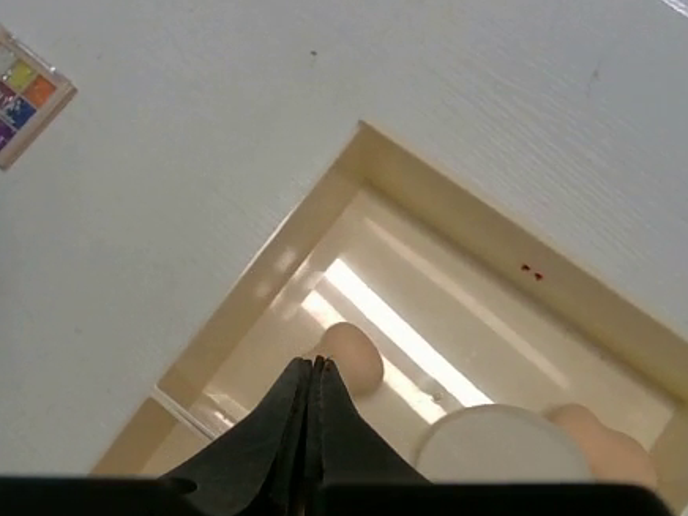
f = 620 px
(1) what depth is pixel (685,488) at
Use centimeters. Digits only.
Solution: 26.6
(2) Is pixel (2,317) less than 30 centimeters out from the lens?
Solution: No
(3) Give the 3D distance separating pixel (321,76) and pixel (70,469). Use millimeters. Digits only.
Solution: 278
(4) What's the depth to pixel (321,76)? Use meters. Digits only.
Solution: 0.396
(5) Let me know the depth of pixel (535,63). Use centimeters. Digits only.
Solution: 38.8
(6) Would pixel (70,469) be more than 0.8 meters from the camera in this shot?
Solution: No
